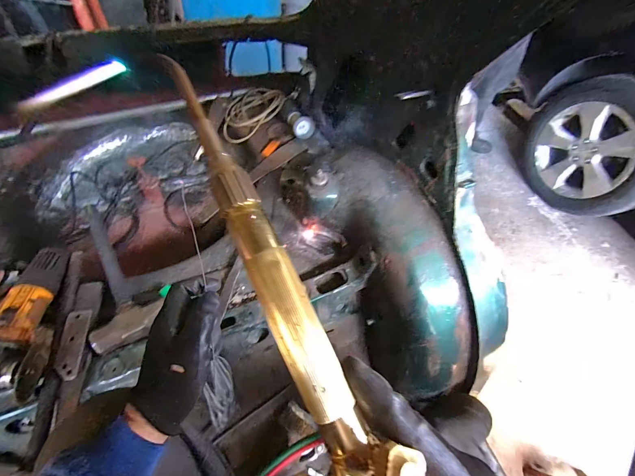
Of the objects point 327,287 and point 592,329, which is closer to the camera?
point 327,287

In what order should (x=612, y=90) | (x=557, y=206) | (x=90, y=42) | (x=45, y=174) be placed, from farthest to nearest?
1. (x=557, y=206)
2. (x=612, y=90)
3. (x=45, y=174)
4. (x=90, y=42)

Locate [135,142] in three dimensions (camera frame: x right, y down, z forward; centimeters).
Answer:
(-61.5, -32.2, 101.9)

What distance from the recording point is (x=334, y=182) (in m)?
0.638

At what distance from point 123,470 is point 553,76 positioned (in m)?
2.455

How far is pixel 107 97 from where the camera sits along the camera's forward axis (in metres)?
0.960

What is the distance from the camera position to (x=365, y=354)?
29.31 inches

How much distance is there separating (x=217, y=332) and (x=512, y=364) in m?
1.422

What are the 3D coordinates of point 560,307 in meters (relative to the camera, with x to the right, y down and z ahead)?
(1.146, 0.328, 1.419)

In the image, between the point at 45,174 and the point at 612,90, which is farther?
the point at 612,90

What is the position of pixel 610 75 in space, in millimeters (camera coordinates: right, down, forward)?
(1495, -828, 1534)

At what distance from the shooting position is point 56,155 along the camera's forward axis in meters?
0.891

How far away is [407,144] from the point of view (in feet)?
1.954

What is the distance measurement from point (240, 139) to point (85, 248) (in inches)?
18.98

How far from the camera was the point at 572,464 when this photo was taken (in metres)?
1.081

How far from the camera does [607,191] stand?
159.3 centimetres

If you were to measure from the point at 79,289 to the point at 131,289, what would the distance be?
0.094 m

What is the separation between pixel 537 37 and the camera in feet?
5.811

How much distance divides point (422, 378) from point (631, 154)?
5.592ft

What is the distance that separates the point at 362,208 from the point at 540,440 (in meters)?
1.277

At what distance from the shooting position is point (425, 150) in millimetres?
551

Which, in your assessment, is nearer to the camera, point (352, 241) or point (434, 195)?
point (434, 195)

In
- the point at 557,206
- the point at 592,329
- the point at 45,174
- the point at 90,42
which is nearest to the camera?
the point at 90,42
